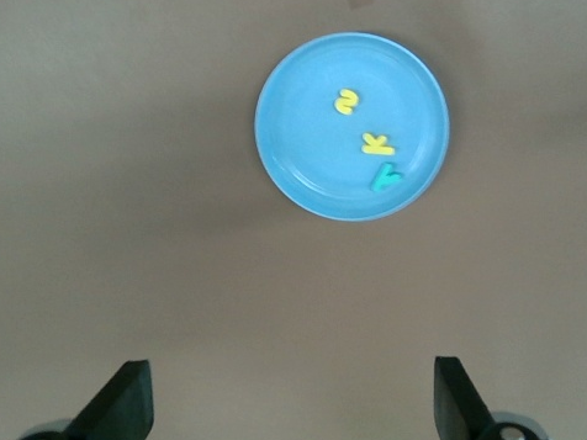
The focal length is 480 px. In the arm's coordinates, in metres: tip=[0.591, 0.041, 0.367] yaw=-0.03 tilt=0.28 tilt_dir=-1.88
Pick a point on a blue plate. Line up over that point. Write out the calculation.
Blue plate: at (353, 112)
Spot straight below the gripper: (342, 123)
Offset right in the image: about 0.012 m
Offset up in the image: about 0.011 m
Image right, in the arm's axes = (cos(yaw), sin(yaw)) = (cos(-0.03), sin(-0.03)) = (1.000, -0.030)
Image up, in the arm's axes = (-sin(yaw), cos(yaw)) = (0.030, 1.000)
Move = offset right * image right + offset up * image up = 0.012 * (1.000, -0.030) + 0.011 * (0.030, 1.000) = (0.012, 0.011) m
Goal = tip + move = (0.591, 0.041) + (0.012, 0.011) = (0.603, 0.052) m
Distance to move = sqrt(0.012^2 + 0.011^2) = 0.016 m
Lined up already (within 0.02 m)? 0.016 < 0.02, so yes
